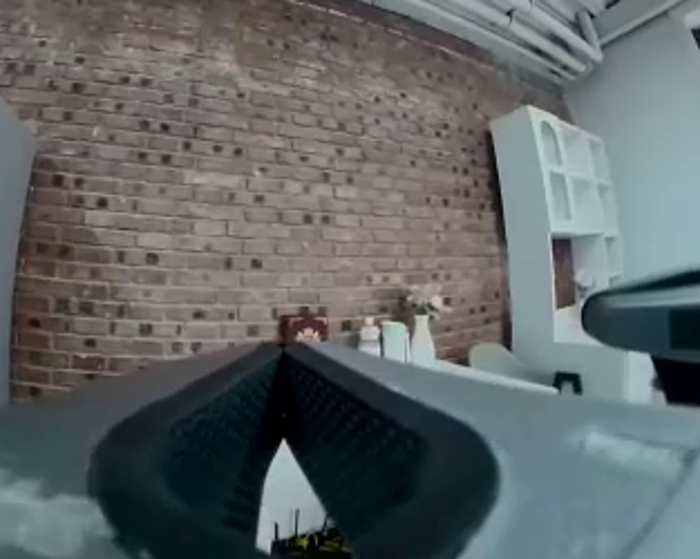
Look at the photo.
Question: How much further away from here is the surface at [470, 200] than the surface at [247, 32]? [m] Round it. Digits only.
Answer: 0.6

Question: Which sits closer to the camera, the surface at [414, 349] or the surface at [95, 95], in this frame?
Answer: surface at [95, 95]

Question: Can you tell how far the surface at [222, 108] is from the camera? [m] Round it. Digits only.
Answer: 1.1

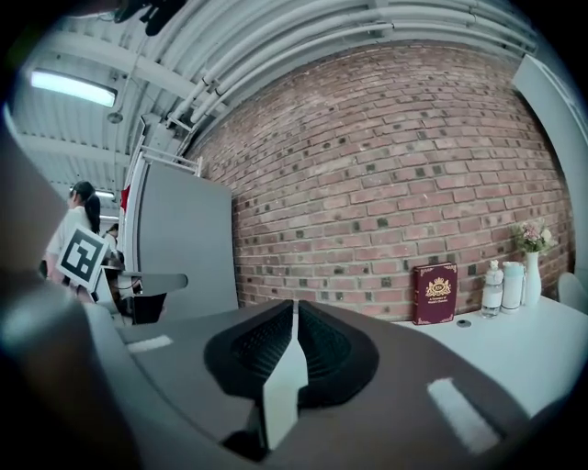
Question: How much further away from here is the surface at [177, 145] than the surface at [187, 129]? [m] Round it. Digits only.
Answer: 0.2

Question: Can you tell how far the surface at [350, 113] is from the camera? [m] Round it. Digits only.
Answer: 0.5

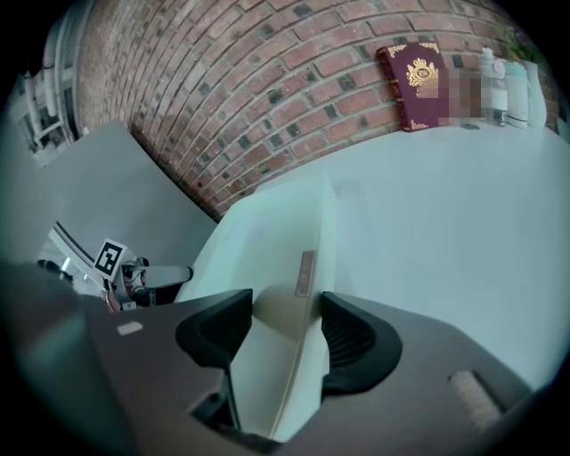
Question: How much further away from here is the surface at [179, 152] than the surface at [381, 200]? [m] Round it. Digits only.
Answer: 0.3

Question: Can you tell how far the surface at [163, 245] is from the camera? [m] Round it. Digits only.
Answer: 0.4

